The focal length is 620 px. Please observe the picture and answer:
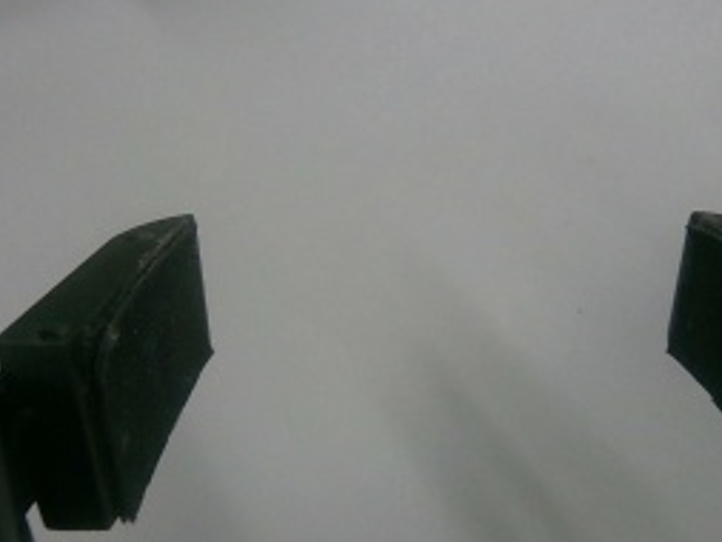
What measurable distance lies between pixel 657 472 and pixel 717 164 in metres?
0.109

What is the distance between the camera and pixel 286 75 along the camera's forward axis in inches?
10.29

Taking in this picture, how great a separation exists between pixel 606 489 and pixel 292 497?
80mm

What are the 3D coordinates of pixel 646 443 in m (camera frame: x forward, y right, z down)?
(0.154, 0.073, 0.044)

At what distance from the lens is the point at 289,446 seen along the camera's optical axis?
0.172 meters

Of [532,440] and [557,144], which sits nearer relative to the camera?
[532,440]

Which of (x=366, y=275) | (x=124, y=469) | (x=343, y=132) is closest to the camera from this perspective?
(x=124, y=469)

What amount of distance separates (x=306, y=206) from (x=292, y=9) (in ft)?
0.393

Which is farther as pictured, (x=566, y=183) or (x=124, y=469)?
(x=566, y=183)

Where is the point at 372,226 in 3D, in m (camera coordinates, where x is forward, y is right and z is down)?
(0.209, 0.004, -0.015)

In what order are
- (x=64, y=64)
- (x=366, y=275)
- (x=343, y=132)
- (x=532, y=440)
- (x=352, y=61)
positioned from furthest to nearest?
(x=64, y=64) → (x=352, y=61) → (x=343, y=132) → (x=366, y=275) → (x=532, y=440)

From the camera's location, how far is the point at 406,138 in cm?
23.0

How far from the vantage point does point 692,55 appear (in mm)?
230

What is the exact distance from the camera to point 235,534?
0.528ft

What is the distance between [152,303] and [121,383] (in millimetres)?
12

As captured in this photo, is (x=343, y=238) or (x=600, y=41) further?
(x=600, y=41)

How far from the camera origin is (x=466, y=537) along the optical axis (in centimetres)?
15.0

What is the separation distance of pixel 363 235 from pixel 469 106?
0.069 m

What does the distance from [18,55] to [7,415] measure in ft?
0.948

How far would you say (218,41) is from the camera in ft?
0.928

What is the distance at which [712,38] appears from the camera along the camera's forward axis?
0.233 metres

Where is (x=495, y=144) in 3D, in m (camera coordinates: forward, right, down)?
(0.221, 0.049, -0.046)

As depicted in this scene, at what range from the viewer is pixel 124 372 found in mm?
75
